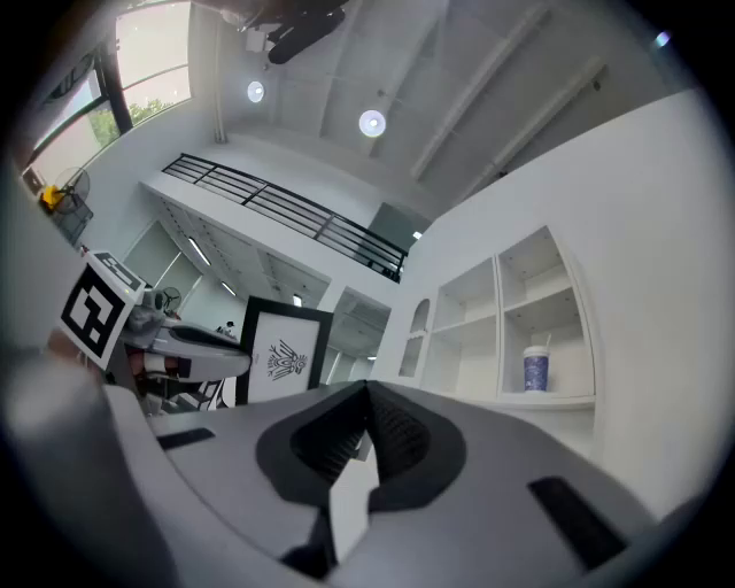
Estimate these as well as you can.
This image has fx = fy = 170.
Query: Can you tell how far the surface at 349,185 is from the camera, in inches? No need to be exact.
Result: Its depth is about 149 inches.
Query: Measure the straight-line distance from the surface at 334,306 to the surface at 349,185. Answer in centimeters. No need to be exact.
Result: Roughly 315 centimeters in a straight line.
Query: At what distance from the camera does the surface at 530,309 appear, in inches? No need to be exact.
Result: It's roughly 19 inches from the lens.
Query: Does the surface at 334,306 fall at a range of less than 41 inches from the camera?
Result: No
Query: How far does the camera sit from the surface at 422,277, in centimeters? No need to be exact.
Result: Close to 211 centimeters.
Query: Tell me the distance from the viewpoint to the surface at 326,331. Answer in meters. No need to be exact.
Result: 0.23 meters or so.
